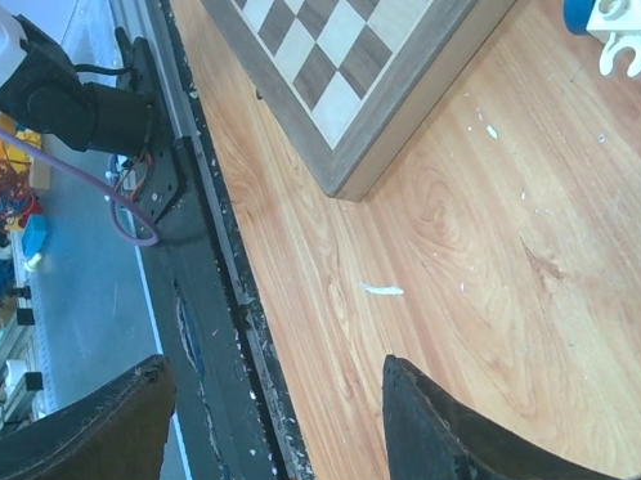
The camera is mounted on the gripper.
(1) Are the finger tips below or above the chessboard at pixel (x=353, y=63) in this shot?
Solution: Below.
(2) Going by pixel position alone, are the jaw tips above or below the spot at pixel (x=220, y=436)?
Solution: Above.
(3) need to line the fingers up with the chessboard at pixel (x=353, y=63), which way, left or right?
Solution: right
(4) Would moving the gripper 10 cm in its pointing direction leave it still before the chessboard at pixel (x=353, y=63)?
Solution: Yes.
